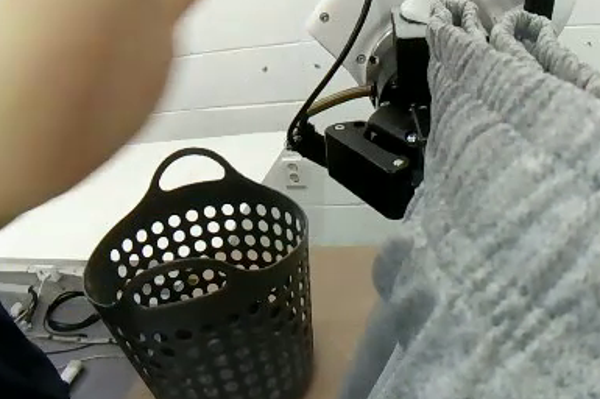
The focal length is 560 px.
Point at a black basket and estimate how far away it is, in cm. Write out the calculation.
Position in the image: (197, 239)
Endpoints: (120, 221), (312, 371)
Apparent span = sqrt((312 - 120)^2 + (371 - 221)^2) = 244 px
True span ≈ 27.8 cm
Depth = focal length * true span / apparent span = 560 * 27.8 / 244 = 63.8 cm
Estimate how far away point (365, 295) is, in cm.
76.6
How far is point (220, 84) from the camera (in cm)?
189.7
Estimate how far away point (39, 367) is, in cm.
53.6
